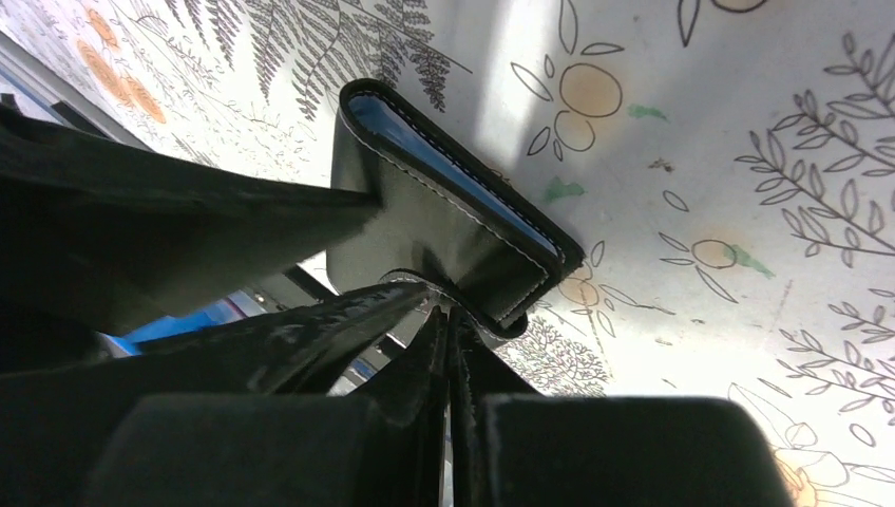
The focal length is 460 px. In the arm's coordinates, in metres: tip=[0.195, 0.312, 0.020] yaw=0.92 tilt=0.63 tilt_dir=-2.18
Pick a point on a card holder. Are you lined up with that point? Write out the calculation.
Card holder: at (458, 231)
Going straight down, the gripper lands at: (481, 276)
Error right in the image ≈ 0.001 m
Error up in the image ≈ 0.038 m
Image right, in the arm's axes = (cos(yaw), sin(yaw)) = (cos(0.92), sin(0.92)) = (0.606, 0.796)
Image up, in the arm's axes = (-sin(yaw), cos(yaw)) = (-0.796, 0.606)
Move = error right × image right + error up × image up = 0.001 × (0.606, 0.796) + 0.038 × (-0.796, 0.606) = (-0.030, 0.024) m
Target = tip + move = (0.195, 0.312) + (-0.030, 0.024) = (0.165, 0.336) m
Distance to move = √((-0.030)² + 0.024²) = 0.038 m
Lined up (within 0.02 m)? 0.038 ≥ 0.02, so no
